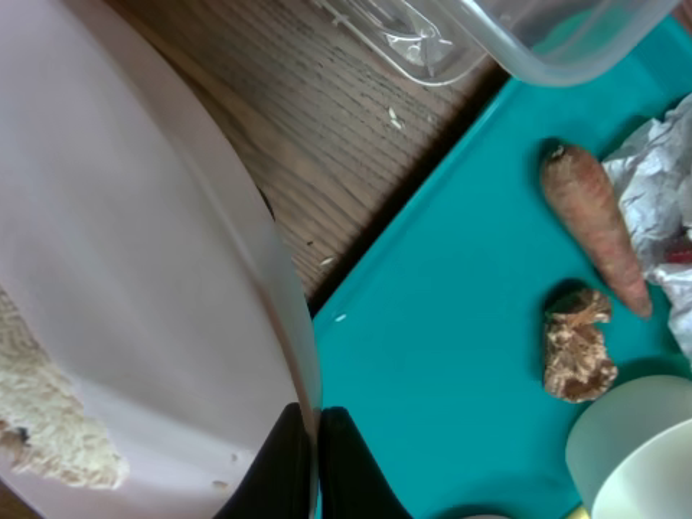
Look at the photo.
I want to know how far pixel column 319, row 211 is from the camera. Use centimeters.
22.6

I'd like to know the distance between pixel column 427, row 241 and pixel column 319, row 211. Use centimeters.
5.8

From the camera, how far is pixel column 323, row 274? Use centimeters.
24.1

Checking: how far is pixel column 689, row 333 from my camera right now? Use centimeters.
26.5

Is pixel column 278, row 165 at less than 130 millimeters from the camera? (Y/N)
N.

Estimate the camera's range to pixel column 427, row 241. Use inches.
9.5

